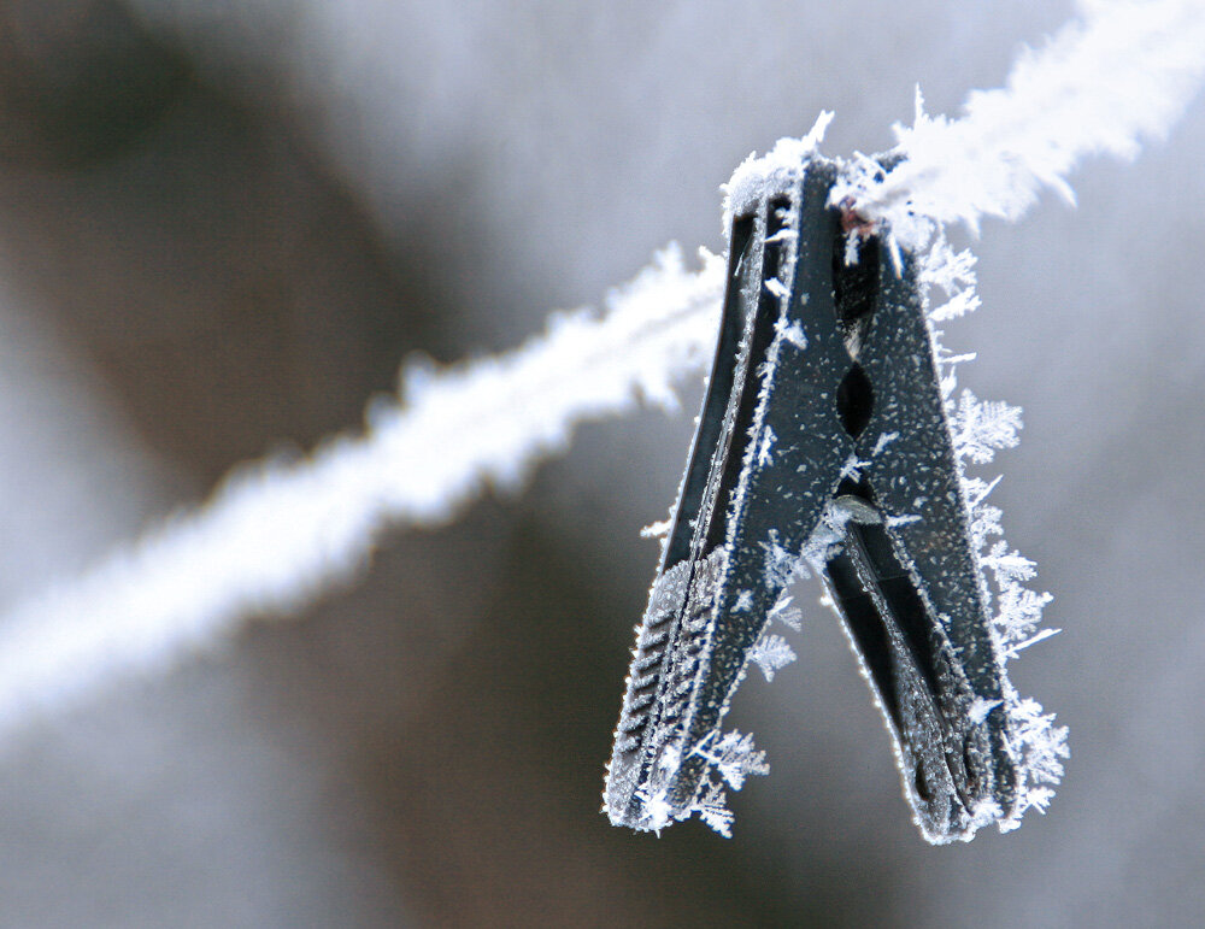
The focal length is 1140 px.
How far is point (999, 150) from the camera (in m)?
0.106
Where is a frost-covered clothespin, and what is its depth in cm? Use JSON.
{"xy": [826, 510], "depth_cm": 11.9}
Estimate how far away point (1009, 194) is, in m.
0.105
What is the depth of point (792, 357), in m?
0.114
